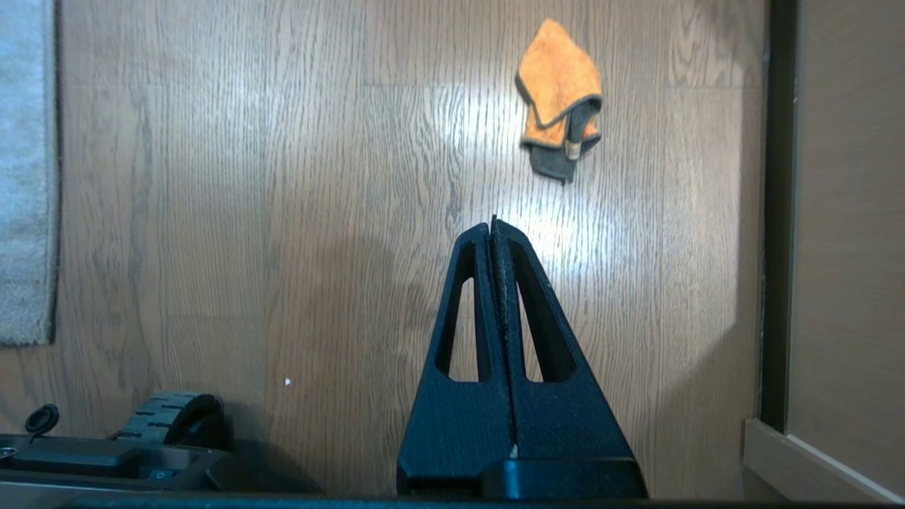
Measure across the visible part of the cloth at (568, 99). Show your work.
True span ≈ 8.9 cm
Edges: (528, 103), (602, 96)
Apparent span = √((602 - 528)² + (103 - 96)²) = 74 px
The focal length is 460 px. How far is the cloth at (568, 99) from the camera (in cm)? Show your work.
Distance from the camera = focal length × true span / apparent span = 460 × 8.9 / 74 = 55.3 cm
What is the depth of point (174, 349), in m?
0.591
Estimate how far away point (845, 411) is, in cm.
43.7
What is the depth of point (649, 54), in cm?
57.7
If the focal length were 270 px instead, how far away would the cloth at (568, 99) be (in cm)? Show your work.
Distance from the camera = focal length × true span / apparent span = 270 × 8.9 / 74 = 32.5 cm
